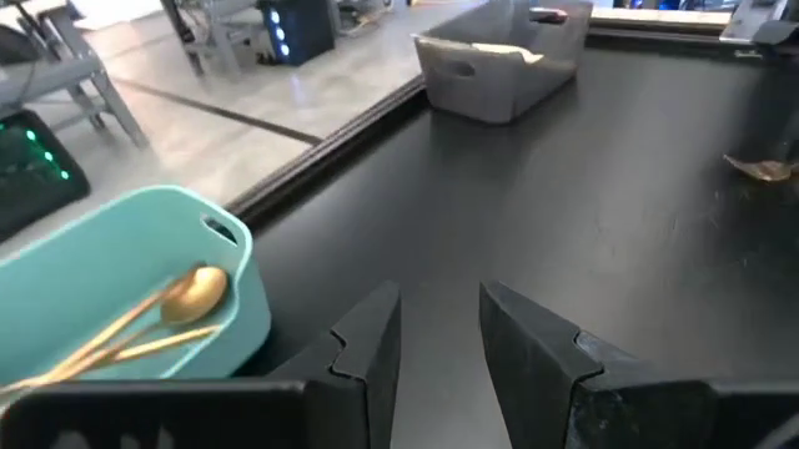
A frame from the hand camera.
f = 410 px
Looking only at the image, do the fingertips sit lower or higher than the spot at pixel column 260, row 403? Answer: Higher.
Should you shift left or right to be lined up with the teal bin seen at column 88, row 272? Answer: Left.
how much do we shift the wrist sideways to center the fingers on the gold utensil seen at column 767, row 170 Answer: 0.297 meters right.
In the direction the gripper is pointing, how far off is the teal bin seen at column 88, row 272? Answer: Roughly 0.167 meters.
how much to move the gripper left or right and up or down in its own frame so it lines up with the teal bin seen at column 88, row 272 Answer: 0.241 meters left and 0.075 meters down.
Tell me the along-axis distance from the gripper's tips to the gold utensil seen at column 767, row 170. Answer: Roughly 0.240 meters.
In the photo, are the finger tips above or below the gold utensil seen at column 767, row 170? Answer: Below.
